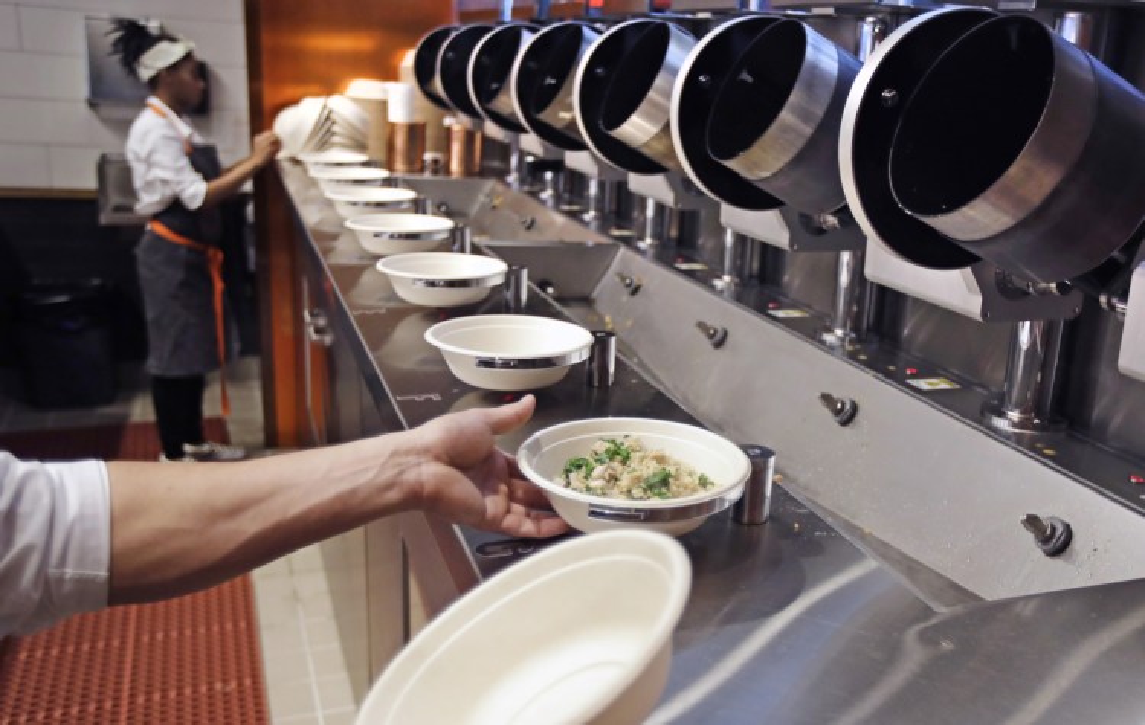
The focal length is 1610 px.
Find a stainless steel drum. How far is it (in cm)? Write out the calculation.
Pixel: (881, 127)
Opposite edges: (887, 246), (912, 20)
Size in the image = √((912 - 887)² + (246 - 20)²) = 227 px
Actual size ≈ 35.2 cm
Depth = focal length · actual size / size in the image = 1610 · 35.2 / 227 = 249.7 cm
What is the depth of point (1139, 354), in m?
2.238
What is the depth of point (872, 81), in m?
2.476
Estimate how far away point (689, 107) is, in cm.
309.3
